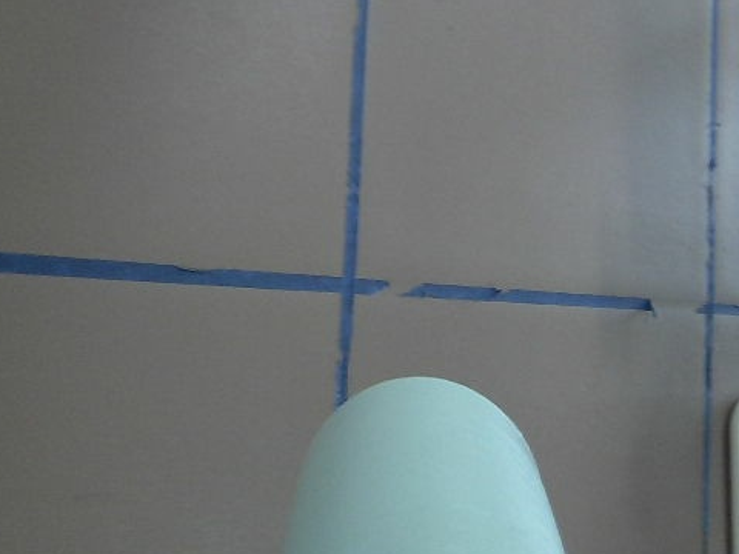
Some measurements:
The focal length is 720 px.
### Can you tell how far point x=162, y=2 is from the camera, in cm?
It's 38.9 centimetres away.

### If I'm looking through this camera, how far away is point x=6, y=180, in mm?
Roughly 347 millimetres from the viewpoint.

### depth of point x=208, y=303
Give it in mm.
It's roughly 401 millimetres from the lens.

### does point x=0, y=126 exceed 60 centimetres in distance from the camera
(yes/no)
no

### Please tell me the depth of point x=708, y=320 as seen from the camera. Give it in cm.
I'd say 66.3 centimetres.

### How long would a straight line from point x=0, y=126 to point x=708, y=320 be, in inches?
Straight line: 23.5 inches.

